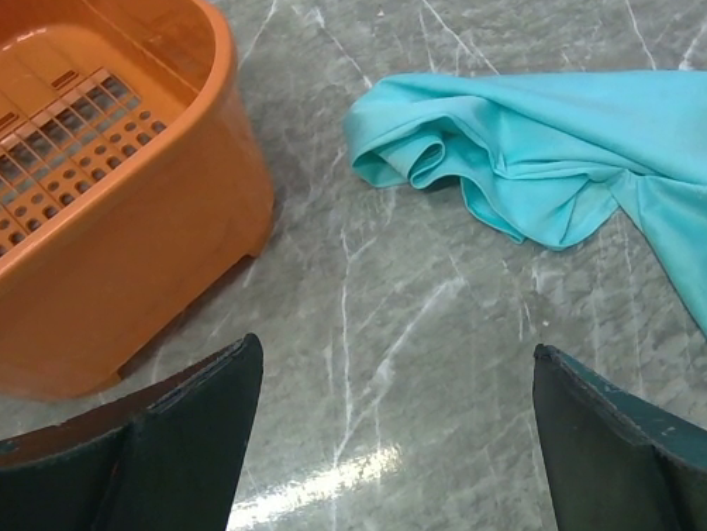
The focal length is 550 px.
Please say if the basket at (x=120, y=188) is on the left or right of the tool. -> left
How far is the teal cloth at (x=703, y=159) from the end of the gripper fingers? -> about 0.357 metres
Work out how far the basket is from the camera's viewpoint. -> about 0.267 metres
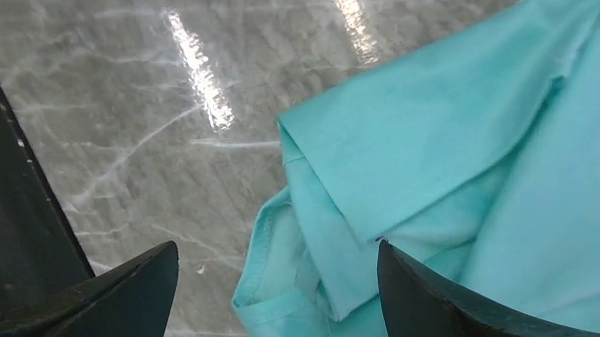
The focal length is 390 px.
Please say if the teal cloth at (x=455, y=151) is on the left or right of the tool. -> right
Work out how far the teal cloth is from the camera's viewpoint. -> about 0.201 metres
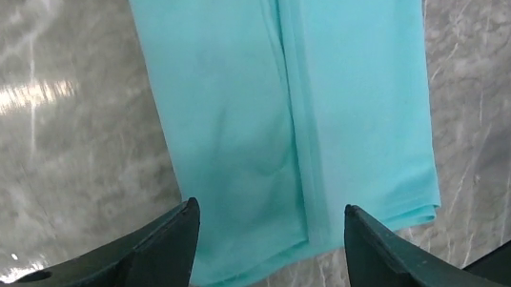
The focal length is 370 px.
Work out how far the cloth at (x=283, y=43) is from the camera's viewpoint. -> about 0.232 metres
